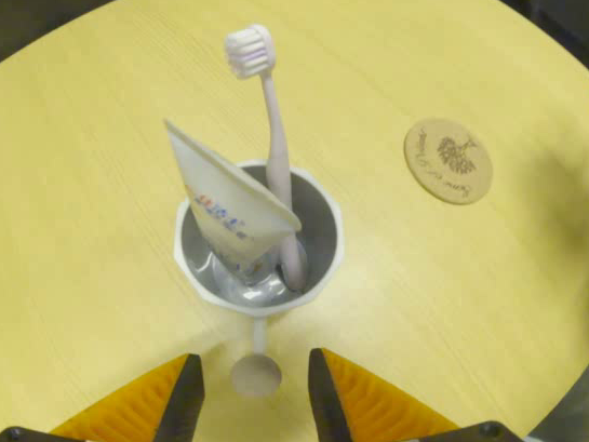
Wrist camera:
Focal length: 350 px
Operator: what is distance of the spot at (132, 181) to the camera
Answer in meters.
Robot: 0.261 m.
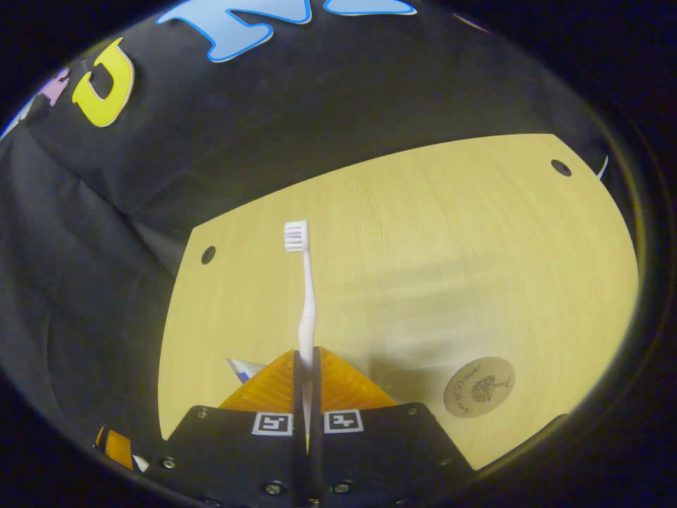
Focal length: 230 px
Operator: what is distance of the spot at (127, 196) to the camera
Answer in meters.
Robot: 0.454 m.
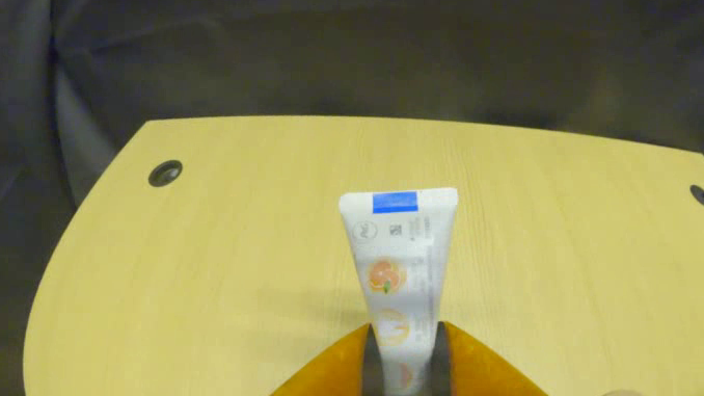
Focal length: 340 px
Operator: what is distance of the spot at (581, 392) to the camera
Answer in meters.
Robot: 0.181 m.
